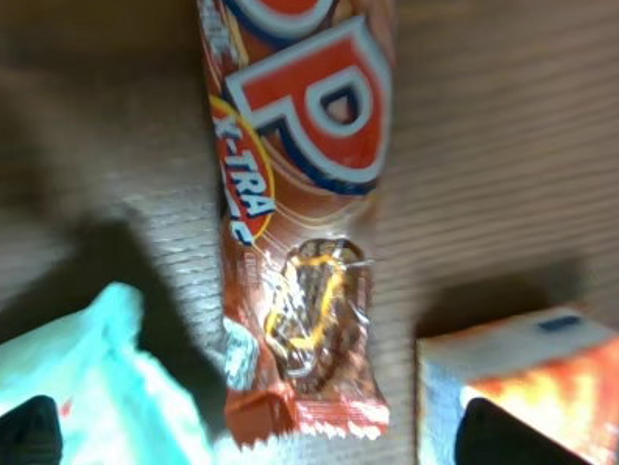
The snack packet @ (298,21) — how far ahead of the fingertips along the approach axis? The forward offset of the snack packet @ (298,21) from the gripper's fingertips along the tool axis is 3.5 centimetres.
